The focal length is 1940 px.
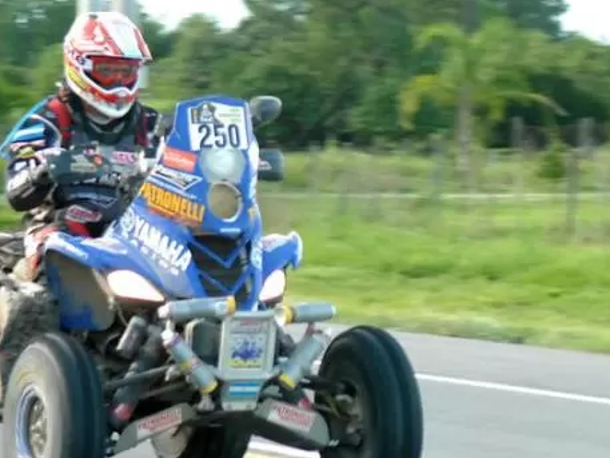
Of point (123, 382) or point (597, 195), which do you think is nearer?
point (123, 382)

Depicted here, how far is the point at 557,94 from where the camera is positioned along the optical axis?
70.8 m

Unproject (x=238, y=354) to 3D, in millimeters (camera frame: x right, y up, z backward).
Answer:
(-268, -505, -7864)

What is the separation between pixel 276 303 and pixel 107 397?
0.81 metres

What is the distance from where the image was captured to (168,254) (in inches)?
315

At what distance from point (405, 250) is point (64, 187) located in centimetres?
1747

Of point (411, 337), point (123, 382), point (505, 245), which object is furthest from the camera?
point (505, 245)

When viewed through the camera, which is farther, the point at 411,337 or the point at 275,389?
the point at 411,337

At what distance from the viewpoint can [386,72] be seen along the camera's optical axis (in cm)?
7414

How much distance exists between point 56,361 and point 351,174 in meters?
25.9

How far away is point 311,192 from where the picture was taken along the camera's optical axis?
3492 cm

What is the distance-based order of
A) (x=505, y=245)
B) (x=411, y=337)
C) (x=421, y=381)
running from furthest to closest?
(x=505, y=245), (x=411, y=337), (x=421, y=381)

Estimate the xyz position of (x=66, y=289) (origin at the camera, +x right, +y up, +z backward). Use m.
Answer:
(-1.04, -0.26, -8.55)

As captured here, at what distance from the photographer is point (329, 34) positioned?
2950 inches

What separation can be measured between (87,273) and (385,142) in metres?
61.8

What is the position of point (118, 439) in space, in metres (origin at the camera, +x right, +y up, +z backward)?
(-0.78, -0.88, -8.18)

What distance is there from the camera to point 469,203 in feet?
106

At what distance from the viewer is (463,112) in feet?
194

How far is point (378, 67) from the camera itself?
2969 inches

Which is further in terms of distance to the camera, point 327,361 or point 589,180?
point 589,180

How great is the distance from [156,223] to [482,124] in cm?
5411

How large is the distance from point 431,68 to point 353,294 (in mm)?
53209

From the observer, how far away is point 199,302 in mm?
7774
